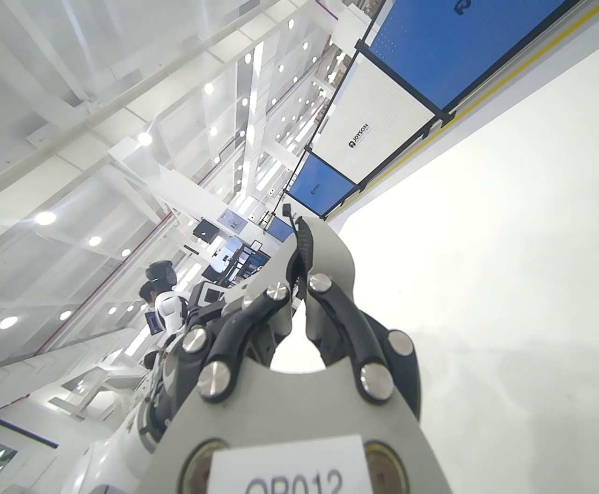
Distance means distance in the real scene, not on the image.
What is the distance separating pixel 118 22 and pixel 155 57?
1.831 feet

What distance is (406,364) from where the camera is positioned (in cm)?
6.4

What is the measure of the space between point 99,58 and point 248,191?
11.499ft

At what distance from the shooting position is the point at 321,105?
5648 millimetres

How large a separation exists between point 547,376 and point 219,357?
0.199 meters

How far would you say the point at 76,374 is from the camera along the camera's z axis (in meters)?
3.995

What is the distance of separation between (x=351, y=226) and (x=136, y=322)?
6.610m

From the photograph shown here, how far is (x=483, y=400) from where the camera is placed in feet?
0.505

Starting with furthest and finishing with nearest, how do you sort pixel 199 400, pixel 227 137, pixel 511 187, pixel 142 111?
pixel 227 137 → pixel 142 111 → pixel 511 187 → pixel 199 400

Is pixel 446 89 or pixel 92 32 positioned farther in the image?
pixel 92 32

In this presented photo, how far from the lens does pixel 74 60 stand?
2.348 metres

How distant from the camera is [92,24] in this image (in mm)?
2295

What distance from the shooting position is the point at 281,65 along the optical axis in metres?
4.845

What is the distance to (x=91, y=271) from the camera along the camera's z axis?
4.017 m

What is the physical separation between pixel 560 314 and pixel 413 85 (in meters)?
1.985

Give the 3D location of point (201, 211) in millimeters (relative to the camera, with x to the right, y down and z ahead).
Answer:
(-1904, -336, 3487)

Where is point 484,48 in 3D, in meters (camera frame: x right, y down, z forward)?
(1.040, -1.117, 1.273)

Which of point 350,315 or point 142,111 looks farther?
point 142,111

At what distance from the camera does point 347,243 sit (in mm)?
579

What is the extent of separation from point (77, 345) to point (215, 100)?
18.787 ft

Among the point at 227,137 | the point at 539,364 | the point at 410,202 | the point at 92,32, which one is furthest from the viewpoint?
the point at 227,137

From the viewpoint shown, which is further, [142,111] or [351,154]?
[142,111]

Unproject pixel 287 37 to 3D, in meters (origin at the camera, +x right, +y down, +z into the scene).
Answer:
(-0.589, -4.210, 4.517)
